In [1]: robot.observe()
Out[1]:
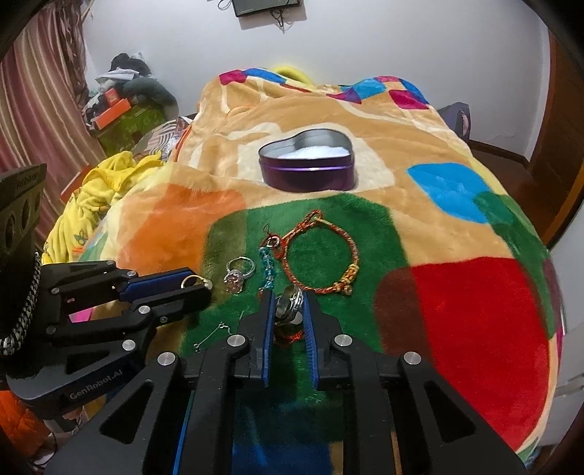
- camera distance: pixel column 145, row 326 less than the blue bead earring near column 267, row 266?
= Yep.
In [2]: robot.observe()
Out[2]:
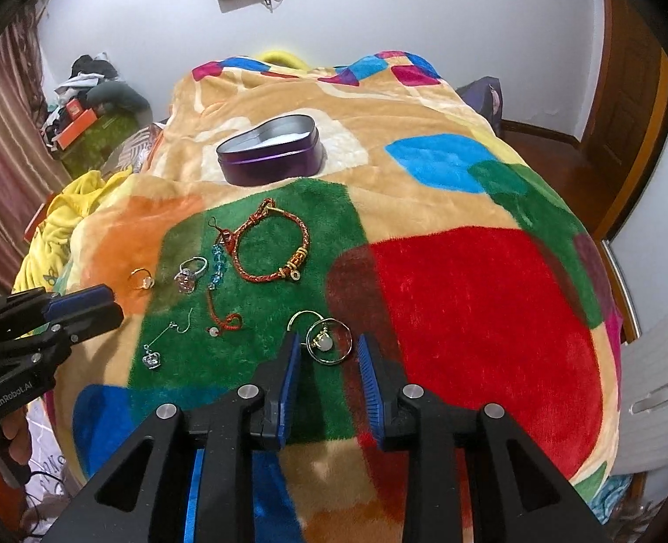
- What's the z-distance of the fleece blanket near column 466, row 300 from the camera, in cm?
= 12.4
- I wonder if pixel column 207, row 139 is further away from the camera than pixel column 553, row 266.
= Yep.
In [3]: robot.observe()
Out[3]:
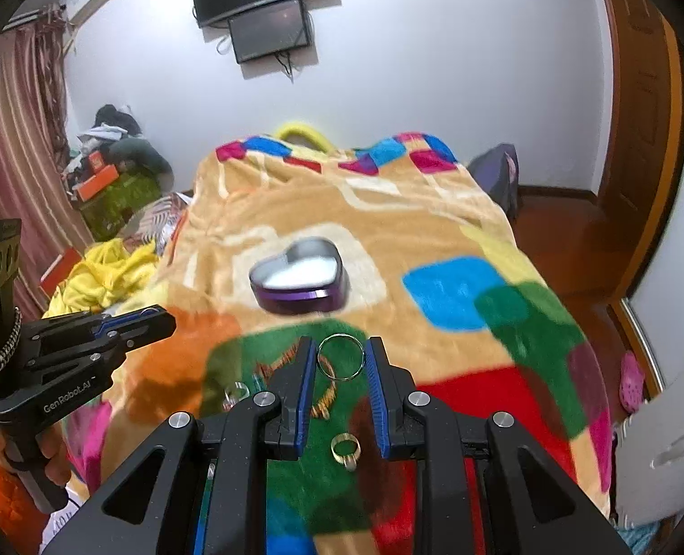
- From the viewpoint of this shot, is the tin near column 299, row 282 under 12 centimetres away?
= Nope.
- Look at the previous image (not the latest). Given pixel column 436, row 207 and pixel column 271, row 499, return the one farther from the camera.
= pixel column 436, row 207
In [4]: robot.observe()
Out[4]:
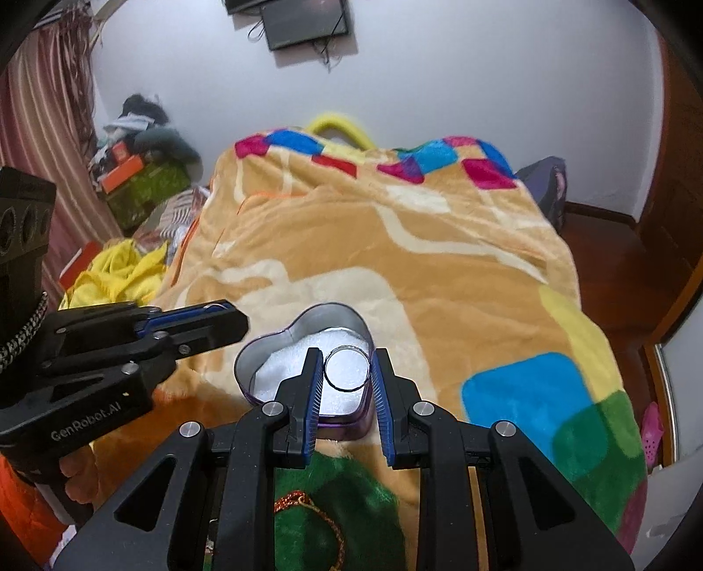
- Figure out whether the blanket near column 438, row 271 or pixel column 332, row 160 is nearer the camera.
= blanket near column 438, row 271
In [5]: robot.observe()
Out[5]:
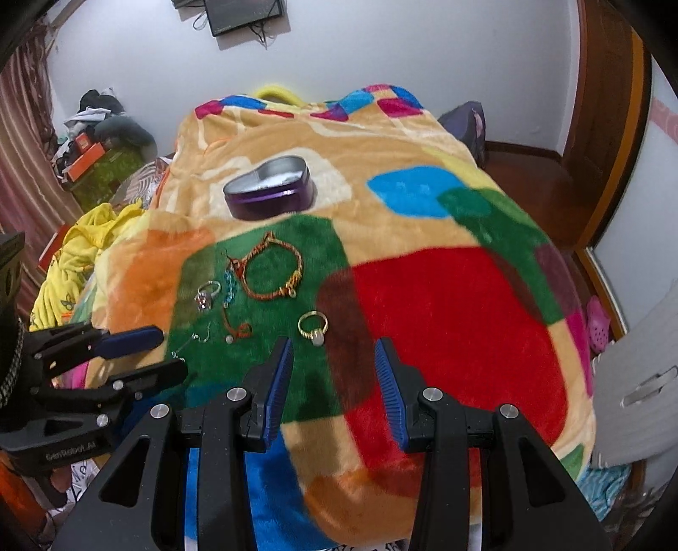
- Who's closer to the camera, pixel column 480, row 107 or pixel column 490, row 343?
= pixel column 490, row 343
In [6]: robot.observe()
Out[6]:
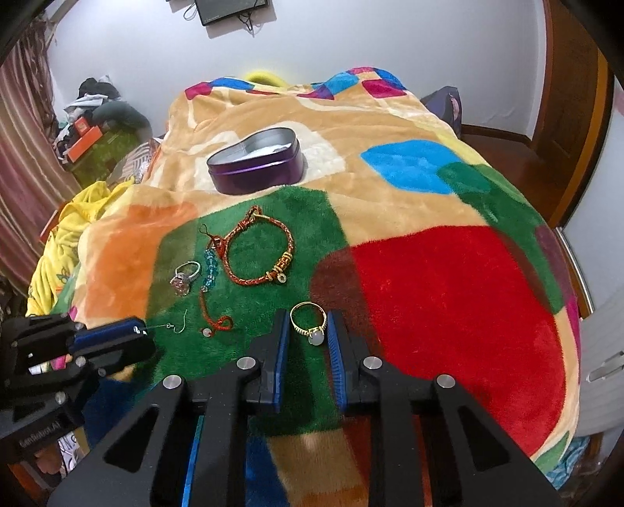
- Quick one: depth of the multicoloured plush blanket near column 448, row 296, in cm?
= 11.1
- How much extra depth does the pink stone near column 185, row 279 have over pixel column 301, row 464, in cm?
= 8.2
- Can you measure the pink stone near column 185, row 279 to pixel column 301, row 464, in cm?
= 14.1
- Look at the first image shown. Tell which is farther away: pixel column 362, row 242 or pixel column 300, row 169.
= pixel column 300, row 169
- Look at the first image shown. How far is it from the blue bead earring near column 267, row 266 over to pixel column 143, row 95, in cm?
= 183.5
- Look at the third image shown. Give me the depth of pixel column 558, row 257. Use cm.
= 107.9
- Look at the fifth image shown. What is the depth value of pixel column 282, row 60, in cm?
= 104.4
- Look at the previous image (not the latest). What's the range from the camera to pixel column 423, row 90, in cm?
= 115.7
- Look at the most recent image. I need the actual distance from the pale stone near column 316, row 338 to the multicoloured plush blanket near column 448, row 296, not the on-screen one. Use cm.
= 7.3
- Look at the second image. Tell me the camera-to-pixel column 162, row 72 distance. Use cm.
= 105.2
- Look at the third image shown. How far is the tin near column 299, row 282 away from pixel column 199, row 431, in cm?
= 21.6
